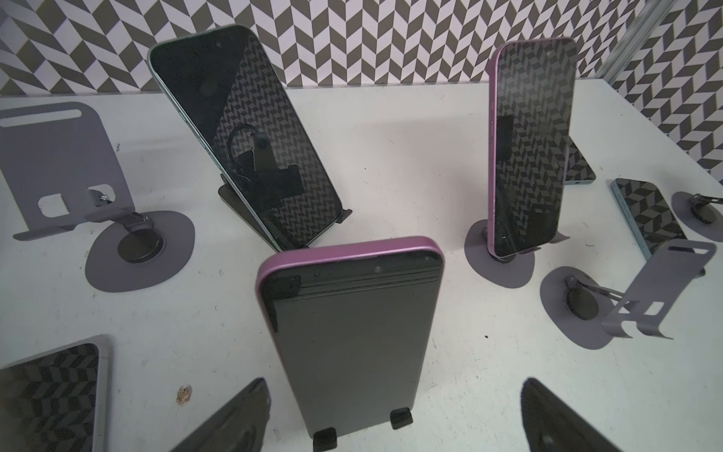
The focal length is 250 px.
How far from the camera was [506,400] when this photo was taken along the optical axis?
223mm

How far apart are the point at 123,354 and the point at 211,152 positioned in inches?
6.63

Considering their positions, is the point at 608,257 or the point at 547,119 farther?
the point at 608,257

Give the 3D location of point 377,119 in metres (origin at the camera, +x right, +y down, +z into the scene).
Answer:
(-0.015, -0.186, 0.395)

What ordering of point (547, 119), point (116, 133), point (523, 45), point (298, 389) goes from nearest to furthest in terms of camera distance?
1. point (298, 389)
2. point (523, 45)
3. point (547, 119)
4. point (116, 133)

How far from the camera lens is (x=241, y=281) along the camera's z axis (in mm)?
241

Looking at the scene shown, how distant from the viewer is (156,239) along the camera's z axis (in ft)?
0.80

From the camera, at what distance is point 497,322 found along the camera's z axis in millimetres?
258

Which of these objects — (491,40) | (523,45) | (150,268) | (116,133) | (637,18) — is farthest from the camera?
(637,18)

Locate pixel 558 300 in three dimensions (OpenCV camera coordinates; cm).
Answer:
(18.7, 5.5, 28.0)

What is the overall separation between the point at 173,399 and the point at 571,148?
576 mm

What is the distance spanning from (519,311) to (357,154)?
268 mm

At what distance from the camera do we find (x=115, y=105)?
0.33m

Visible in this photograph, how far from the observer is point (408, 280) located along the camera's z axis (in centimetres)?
10.3

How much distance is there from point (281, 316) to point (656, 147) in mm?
681

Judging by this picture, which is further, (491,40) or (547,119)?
(491,40)

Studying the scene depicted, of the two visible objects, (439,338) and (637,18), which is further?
(637,18)

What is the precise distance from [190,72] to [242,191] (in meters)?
0.07

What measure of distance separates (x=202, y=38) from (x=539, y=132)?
24.3 centimetres

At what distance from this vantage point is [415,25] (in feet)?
1.33

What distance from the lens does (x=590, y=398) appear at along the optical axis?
23.4 centimetres

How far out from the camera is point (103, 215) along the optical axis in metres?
0.18

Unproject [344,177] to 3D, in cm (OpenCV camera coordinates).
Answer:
(-5.5, -8.3, 32.6)
